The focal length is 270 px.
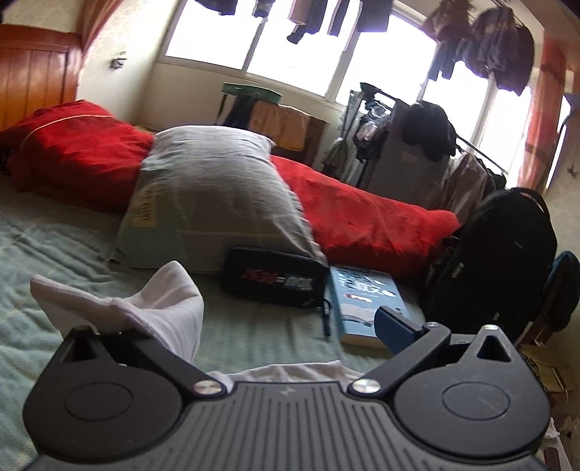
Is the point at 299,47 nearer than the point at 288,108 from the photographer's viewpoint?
No

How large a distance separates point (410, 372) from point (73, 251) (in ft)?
1.889

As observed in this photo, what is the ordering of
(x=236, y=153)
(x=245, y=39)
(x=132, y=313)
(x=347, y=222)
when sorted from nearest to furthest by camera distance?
(x=132, y=313)
(x=236, y=153)
(x=347, y=222)
(x=245, y=39)

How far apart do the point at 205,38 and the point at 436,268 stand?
244.0 cm

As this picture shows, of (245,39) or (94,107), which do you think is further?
(245,39)

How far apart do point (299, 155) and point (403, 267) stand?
3.849ft

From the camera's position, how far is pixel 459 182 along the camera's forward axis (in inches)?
65.00

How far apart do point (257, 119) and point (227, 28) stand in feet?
3.805

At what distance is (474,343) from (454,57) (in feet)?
7.573

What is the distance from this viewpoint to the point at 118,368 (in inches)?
2.43

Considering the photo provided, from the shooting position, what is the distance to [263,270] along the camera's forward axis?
1.661 ft

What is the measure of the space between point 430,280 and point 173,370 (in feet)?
2.487

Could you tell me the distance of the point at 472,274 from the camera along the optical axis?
57.1 cm

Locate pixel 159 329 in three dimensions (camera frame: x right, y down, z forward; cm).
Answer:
(-4.9, 3.3, 9.3)

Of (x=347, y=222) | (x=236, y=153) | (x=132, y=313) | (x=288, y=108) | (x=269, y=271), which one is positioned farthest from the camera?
(x=288, y=108)

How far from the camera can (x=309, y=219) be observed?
75.1 centimetres

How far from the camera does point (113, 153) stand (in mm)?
636

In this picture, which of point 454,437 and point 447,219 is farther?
point 447,219

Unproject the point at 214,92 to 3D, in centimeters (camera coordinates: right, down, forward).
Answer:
(-60.7, -127.1, 194.9)

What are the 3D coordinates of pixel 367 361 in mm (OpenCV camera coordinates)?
(145, 212, 442)

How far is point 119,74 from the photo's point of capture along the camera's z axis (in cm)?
137.5

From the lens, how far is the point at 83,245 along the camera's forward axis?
1.439 ft

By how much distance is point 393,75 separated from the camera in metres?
1.986
